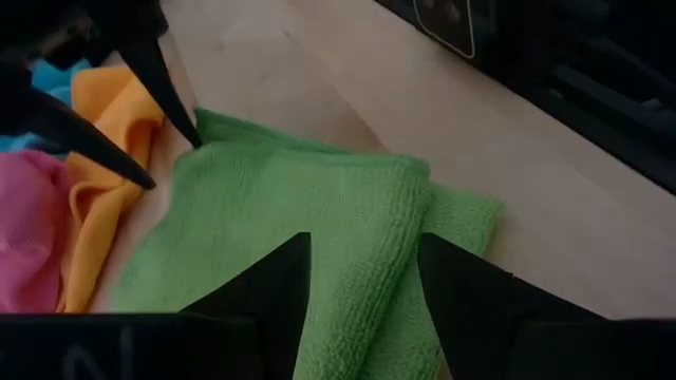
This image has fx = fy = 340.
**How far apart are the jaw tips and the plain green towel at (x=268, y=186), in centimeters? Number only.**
9.2

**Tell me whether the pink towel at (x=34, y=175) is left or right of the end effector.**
left

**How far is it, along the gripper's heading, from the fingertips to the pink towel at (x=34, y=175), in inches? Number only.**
6.3

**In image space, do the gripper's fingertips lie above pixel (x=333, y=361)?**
yes

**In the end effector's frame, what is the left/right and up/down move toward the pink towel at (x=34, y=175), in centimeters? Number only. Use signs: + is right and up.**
(-25.4, -2.3)

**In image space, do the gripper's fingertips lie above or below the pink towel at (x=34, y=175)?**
below

